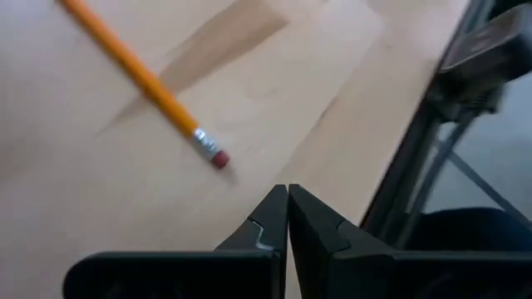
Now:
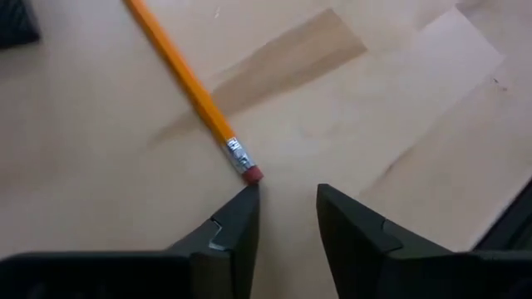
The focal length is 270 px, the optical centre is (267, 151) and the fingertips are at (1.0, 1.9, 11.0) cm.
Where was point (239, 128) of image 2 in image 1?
[190, 101]
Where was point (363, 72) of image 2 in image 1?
[288, 41]
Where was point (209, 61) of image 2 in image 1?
[149, 45]
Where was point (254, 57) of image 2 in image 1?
[193, 38]
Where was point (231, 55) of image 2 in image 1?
[170, 38]
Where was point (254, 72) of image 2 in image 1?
[195, 51]
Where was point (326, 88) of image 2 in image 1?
[261, 56]
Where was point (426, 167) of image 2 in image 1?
[347, 108]
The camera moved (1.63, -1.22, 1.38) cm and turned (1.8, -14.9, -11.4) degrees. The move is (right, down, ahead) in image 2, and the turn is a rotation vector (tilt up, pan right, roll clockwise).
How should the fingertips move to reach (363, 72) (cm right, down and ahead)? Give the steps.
Same point in image 1: (288, 41)
Lens distortion: small
With the camera's turn undone = (288, 41) rotated by (-1.8, 14.9, 11.4) degrees = (383, 58)
Parallax in x = 383 - 363 = 20 px
Pixels from centre = 383 - 267 = 116 px
Depth = (focal length · move right - pixels from centre · move ahead) / parallax = (270 · 1.63 - 116 · 1.38) / 20 = (440.1 - 160.08) / 20 = 280.02 / 20 = 14.0 cm
Right of the camera = (x - centre x) · depth / focal length = (363 - 267) · 14.0 / 270 = 5.0 cm
Down from the camera = (y - centre y) · depth / focal length = (72 - 151) · 14.0 / 270 = -4.1 cm
From the fingertips = (right, down, depth) - fingertips = (5.0, -4.1, 14.0) - (1.0, 1.9, 11.0) = (4.0, -6.0, 3.0) cm
Would closing now pinch that exact spot? no
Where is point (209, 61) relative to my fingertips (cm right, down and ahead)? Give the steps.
Same point in image 1: (149, 45)
Lens distortion: small
With the camera's turn undone = (149, 45) rotated by (-1.8, 14.9, 11.4) degrees = (246, 48)
Parallax in x = 246 - 209 = 37 px
Pixels from centre = 246 - 267 = -21 px
Depth = (focal length · move right - pixels from centre · move ahead) / parallax = (270 · 1.63 - (-21) · 1.38) / 37 = (440.1 - (-28.98)) / 37 = 469.08 / 37 = 12.7 cm
Right of the camera = (x - centre x) · depth / focal length = (209 - 267) · 12.7 / 270 = -2.7 cm
Down from the camera = (y - centre y) · depth / focal length = (61 - 151) · 12.7 / 270 = -4.2 cm
From the fingertips = (right, down, depth) - fingertips = (-2.7, -4.2, 12.7) - (1.0, 1.9, 11.0) = (-3.7, -6.1, 1.7) cm
Would closing now pinch that exact spot? no
